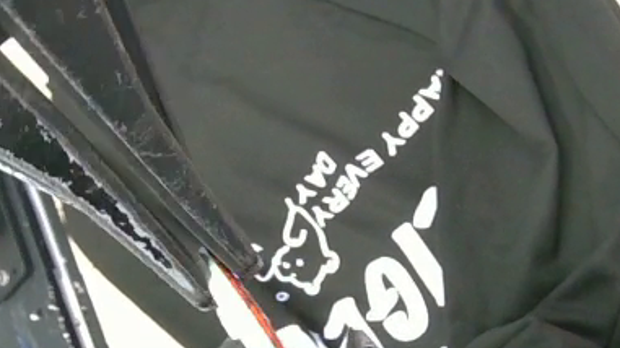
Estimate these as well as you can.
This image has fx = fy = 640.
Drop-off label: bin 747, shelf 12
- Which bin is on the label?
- Bin 747
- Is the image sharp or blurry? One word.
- Blurry
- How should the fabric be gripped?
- Pinch a loose fold gently and lift slowly so the cloth doesn't snag or stretch.
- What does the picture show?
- A worn black gripper reaches over dark fabric printed with white lettering and a small cartoon drawing.
